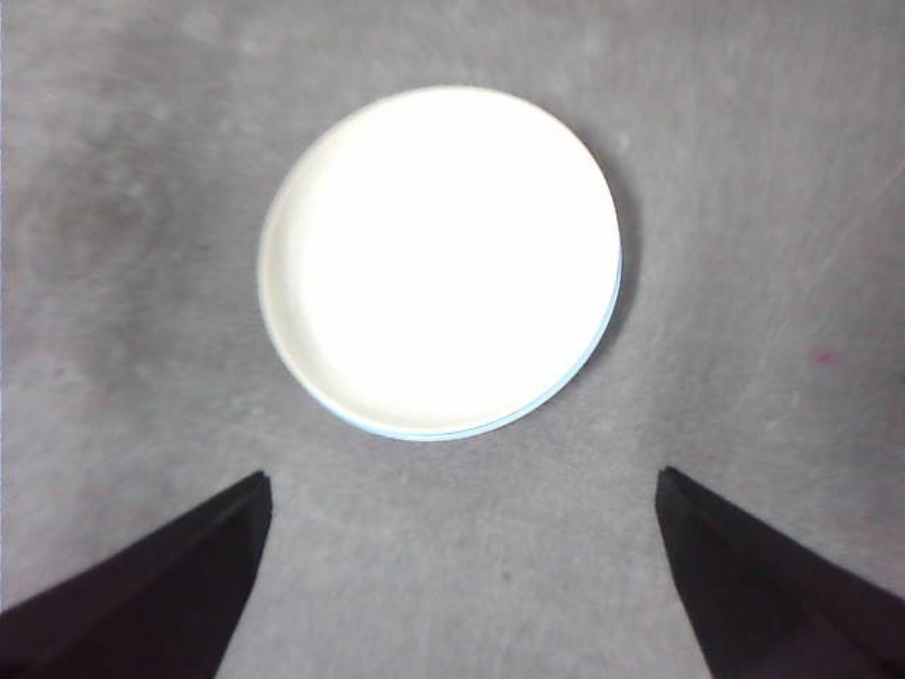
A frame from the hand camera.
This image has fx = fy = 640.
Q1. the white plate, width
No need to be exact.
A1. Approximately 21 cm.

